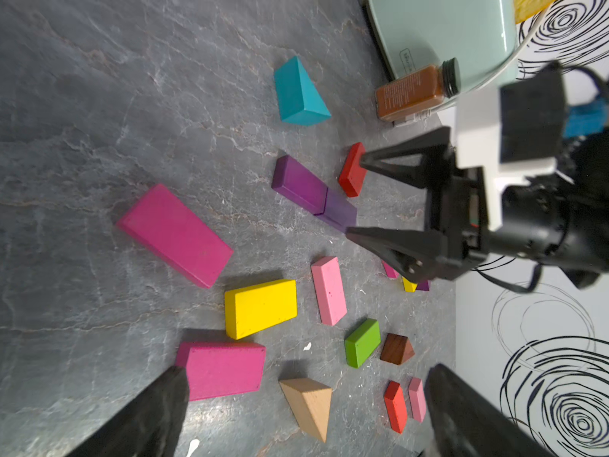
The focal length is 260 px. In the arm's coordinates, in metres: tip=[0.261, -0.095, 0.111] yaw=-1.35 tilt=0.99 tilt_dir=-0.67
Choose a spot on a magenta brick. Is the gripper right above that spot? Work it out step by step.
Magenta brick: pixel (221, 369)
Where the gripper would land: (181, 327)
Gap right in the image ≈ 0.020 m
Gap up in the image ≈ -0.027 m
Image right, in the arm's axes = (cos(yaw), sin(yaw)) = (cos(-1.35), sin(-1.35)) = (0.219, -0.976)
Image up, in the arm's axes = (-sin(yaw), cos(yaw)) = (0.976, 0.219)
Move = gap right × image right + gap up × image up = 0.020 × (0.219, -0.976) + (-0.027) × (0.976, 0.219) = (-0.022, -0.025) m
Goal = tip + move = (0.261, -0.095) + (-0.022, -0.025) = (0.239, -0.120) m
Distance to move = √((-0.022)² + (-0.025)²) = 0.033 m
Lined up (within 0.02 m)? 0.033 ≥ 0.02, so no
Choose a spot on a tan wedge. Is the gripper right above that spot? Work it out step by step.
Tan wedge: pixel (310, 403)
Where the gripper would land: (181, 327)
Gap right in the image ≈ 0.091 m
Gap up in the image ≈ -0.070 m
Image right, in the arm's axes = (cos(yaw), sin(yaw)) = (cos(-1.35), sin(-1.35)) = (0.219, -0.976)
Image up, in the arm's axes = (-sin(yaw), cos(yaw)) = (0.976, 0.219)
Move = gap right × image right + gap up × image up = 0.091 × (0.219, -0.976) + (-0.070) × (0.976, 0.219) = (-0.048, -0.104) m
Goal = tip + move = (0.261, -0.095) + (-0.048, -0.104) = (0.213, -0.199) m
Distance to move = √((-0.048)² + (-0.104)²) = 0.115 m
Lined up (within 0.02 m)? 0.115 ≥ 0.02, so no
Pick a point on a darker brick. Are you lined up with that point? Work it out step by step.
Darker brick: pixel (338, 208)
Where the gripper would land: (181, 327)
Gap right in the image ≈ 0.154 m
Gap up in the image ≈ 0.088 m
Image right, in the arm's axes = (cos(yaw), sin(yaw)) = (cos(-1.35), sin(-1.35)) = (0.219, -0.976)
Image up, in the arm's axes = (-sin(yaw), cos(yaw)) = (0.976, 0.219)
Move = gap right × image right + gap up × image up = 0.154 × (0.219, -0.976) + 0.088 × (0.976, 0.219) = (0.120, -0.131) m
Goal = tip + move = (0.261, -0.095) + (0.120, -0.131) = (0.381, -0.226) m
Distance to move = √(0.120² + (-0.131)²) = 0.178 m
Lined up (within 0.02 m)? 0.178 ≥ 0.02, so no
